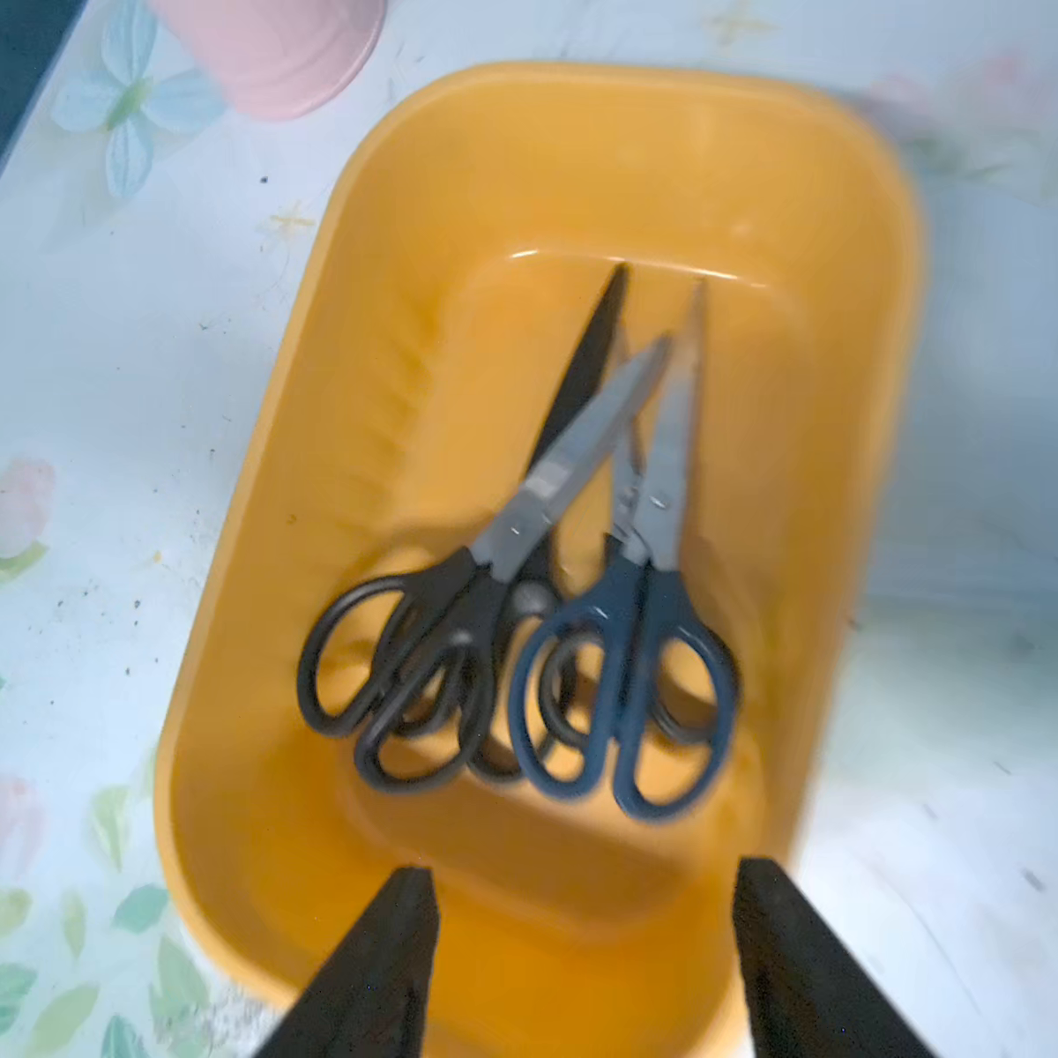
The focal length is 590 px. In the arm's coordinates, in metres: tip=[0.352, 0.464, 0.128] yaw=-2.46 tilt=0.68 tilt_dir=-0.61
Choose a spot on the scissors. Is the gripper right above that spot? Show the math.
Scissors: pixel (634, 611)
Going straight down, the gripper lands at: (630, 779)
Error right in the picture ≈ 0.002 m
Error up in the picture ≈ 0.047 m
Picture right, in the arm's axes = (cos(yaw), sin(yaw)) = (cos(-2.46), sin(-2.46)) = (-0.777, -0.630)
Picture up, in the arm's axes = (-sin(yaw), cos(yaw)) = (0.630, -0.777)
Move = error right × picture right + error up × picture up = 0.002 × (-0.777, -0.630) + 0.047 × (0.630, -0.777) = (0.028, -0.038) m
New position = tip + move = (0.352, 0.464) + (0.028, -0.038) = (0.380, 0.426) m
Length of the move = √(0.028² + (-0.038)²) = 0.047 m
Lined up (within 0.02 m)? 0.047 ≥ 0.02, so no
